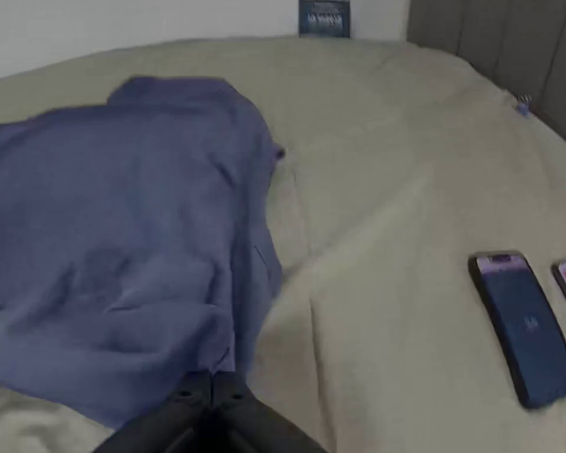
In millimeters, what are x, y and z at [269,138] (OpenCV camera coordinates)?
(-14, -100, 379)

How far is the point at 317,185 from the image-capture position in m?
0.35

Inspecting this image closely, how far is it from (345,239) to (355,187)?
3.04 inches

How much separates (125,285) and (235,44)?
0.83 meters

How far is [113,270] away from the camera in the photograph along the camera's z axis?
0.751 feet

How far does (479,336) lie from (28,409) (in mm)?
342

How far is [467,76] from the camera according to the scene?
2.016 feet

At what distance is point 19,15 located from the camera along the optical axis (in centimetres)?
74.9

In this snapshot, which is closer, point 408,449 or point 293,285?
point 408,449

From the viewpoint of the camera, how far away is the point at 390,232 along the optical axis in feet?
1.02

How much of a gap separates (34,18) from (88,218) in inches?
42.72

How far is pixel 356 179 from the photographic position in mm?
362

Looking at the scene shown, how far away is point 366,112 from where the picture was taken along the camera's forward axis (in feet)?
1.57

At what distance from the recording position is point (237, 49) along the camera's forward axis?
79.8cm

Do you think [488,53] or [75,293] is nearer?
[75,293]

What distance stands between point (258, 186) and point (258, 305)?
126 millimetres

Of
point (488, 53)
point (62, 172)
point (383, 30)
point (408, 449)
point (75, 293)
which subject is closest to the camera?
point (408, 449)

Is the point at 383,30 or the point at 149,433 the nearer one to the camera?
the point at 149,433

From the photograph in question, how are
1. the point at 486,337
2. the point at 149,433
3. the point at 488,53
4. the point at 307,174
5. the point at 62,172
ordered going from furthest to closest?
the point at 488,53, the point at 307,174, the point at 62,172, the point at 486,337, the point at 149,433

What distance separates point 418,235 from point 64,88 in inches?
29.47

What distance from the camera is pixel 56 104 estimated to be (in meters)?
0.52

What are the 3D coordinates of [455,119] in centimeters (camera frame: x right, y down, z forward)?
(27.2, -16.1, 47.4)

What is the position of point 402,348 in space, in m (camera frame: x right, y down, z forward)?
(0.090, 0.087, 0.230)
